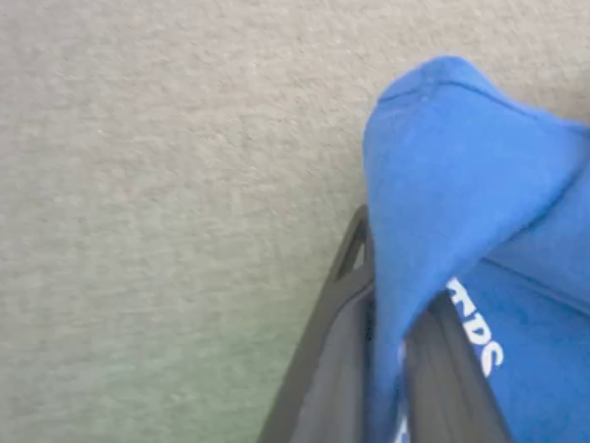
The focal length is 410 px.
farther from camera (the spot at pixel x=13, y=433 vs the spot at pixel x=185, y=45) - the spot at pixel x=185, y=45
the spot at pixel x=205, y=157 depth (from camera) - 0.14 m
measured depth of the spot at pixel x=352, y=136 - 0.13 m
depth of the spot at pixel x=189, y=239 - 0.13 m
